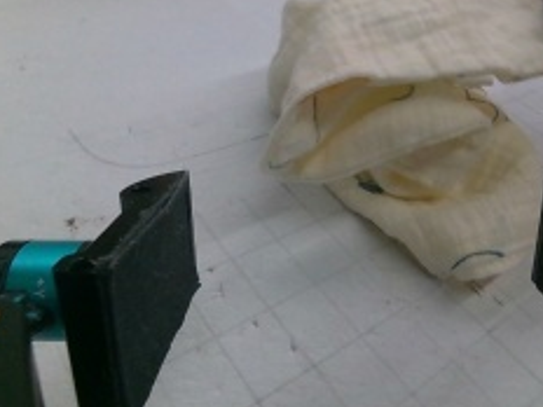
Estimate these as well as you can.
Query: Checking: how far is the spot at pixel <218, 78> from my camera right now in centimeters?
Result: 27.0 centimetres
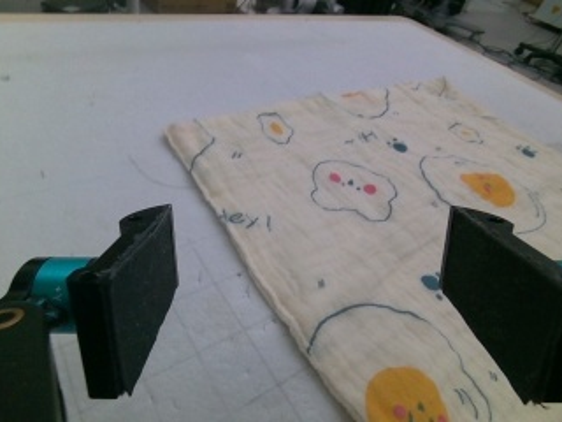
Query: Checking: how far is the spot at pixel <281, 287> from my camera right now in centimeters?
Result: 16.7 centimetres
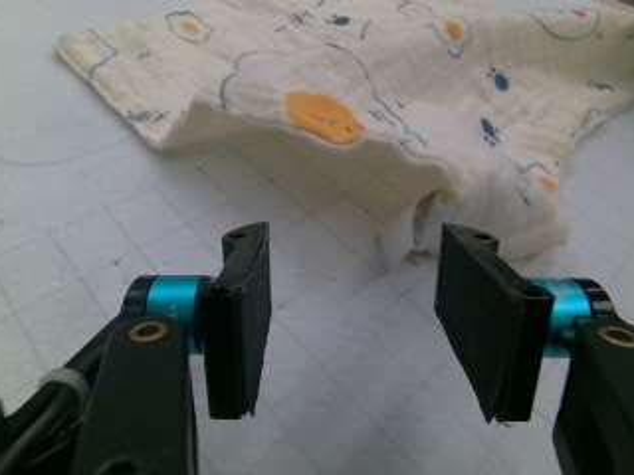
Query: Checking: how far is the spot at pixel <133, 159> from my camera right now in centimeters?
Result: 17.8 centimetres
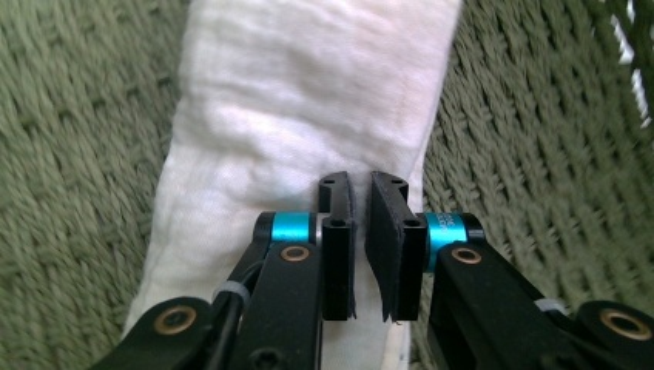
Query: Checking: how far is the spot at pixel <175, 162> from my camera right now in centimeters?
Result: 10.9 centimetres
